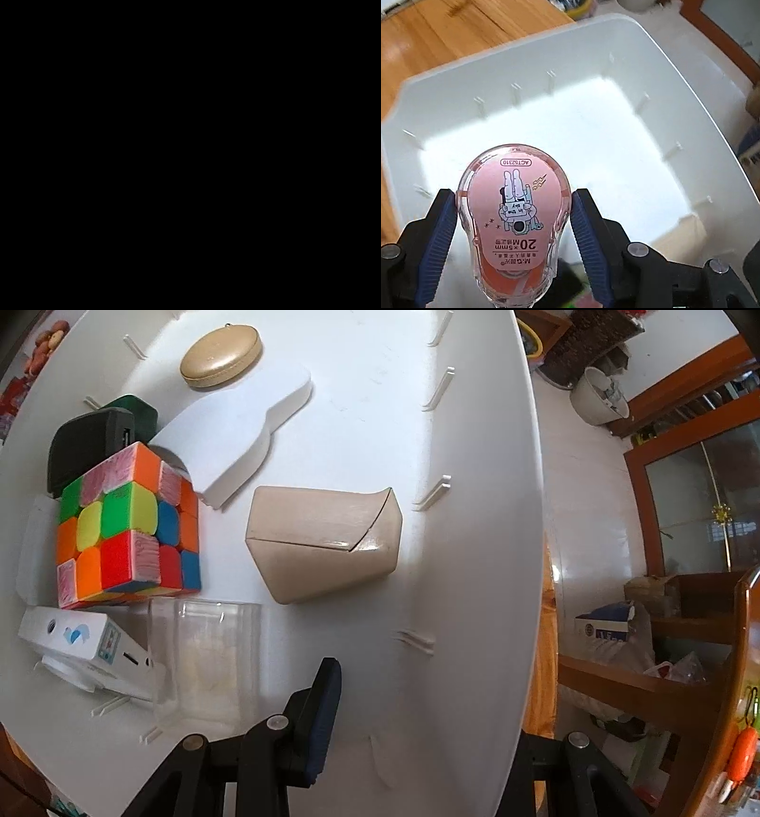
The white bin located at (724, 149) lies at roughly 20.9 cm from the camera.
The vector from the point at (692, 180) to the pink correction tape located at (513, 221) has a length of 20.5 cm.
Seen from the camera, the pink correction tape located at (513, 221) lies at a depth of 10.9 cm.
